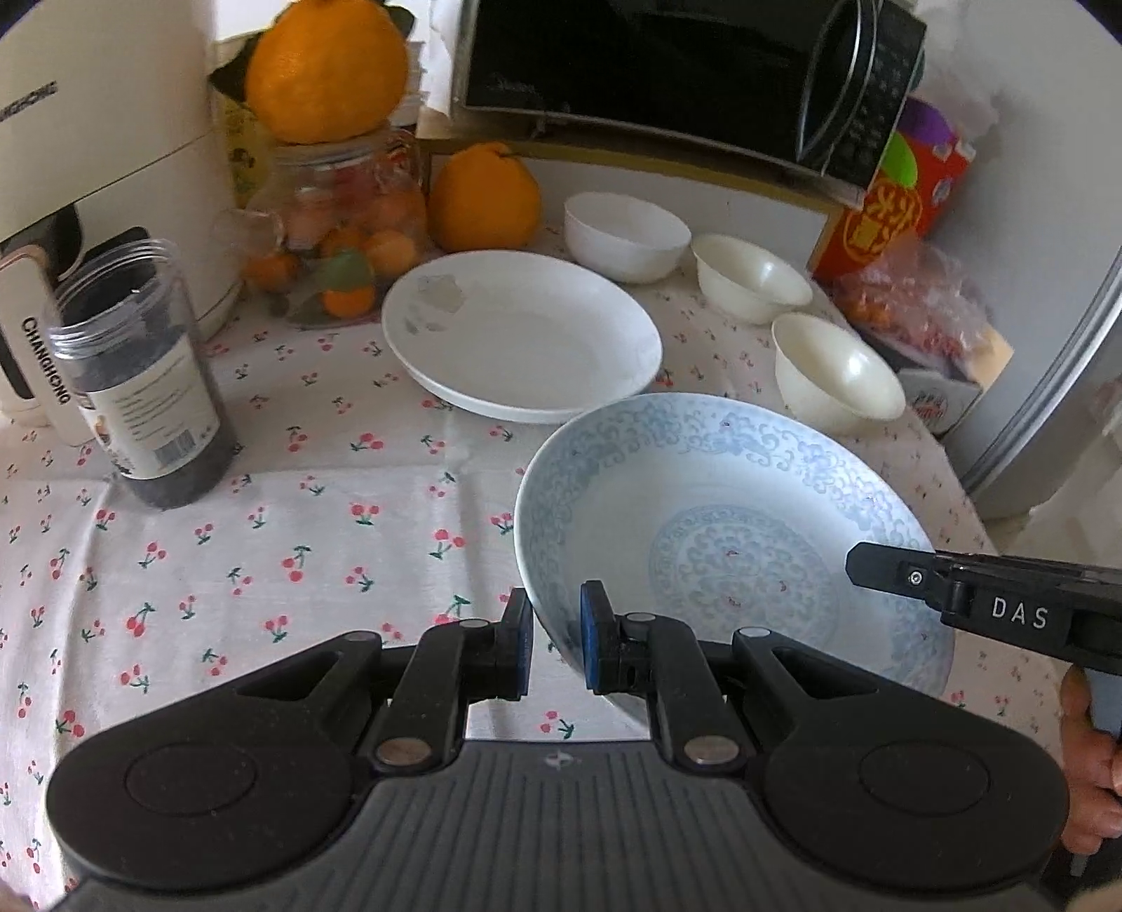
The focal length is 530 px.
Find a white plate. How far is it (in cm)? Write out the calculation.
Pixel: (508, 334)
Endpoints: (383, 324), (661, 350)
Span in pixels = √((661 − 383)² + (350 − 324)²) = 279 px
True span ≈ 17.0 cm
Depth = focal length × true span / span in pixels = 530 × 17.0 / 279 = 32.3 cm
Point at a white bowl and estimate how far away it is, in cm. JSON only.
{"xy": [640, 255], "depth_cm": 37.1}
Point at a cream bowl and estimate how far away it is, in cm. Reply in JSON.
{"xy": [754, 296], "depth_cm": 36.4}
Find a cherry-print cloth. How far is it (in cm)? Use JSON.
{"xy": [364, 508], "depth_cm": 23.7}
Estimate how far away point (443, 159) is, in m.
0.415
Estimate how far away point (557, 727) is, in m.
0.189
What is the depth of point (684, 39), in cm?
31.7
